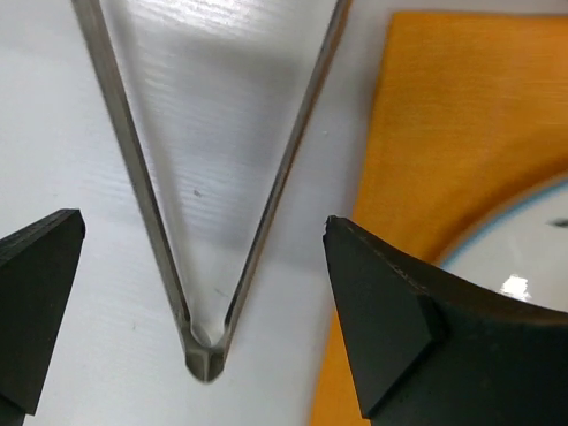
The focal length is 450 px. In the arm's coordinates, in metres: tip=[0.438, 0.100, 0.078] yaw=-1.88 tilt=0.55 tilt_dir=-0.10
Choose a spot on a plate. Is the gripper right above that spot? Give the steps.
Plate: at (527, 255)
Where the gripper would land: (223, 164)
Error right in the image ≈ 0.131 m
Error up in the image ≈ -0.030 m
Image right, in the arm's axes = (cos(yaw), sin(yaw)) = (cos(-1.88), sin(-1.88)) = (-0.304, -0.953)
Image up, in the arm's axes = (-sin(yaw), cos(yaw)) = (0.953, -0.304)
Move = error right × image right + error up × image up = 0.131 × (-0.304, -0.953) + (-0.030) × (0.953, -0.304) = (-0.068, -0.116) m
Target = tip + move = (0.438, 0.100) + (-0.068, -0.116) = (0.370, -0.016) m
Length of the move = √((-0.068)² + (-0.116)²) = 0.134 m
Lined up (within 0.02 m)? 0.134 ≥ 0.02, so no
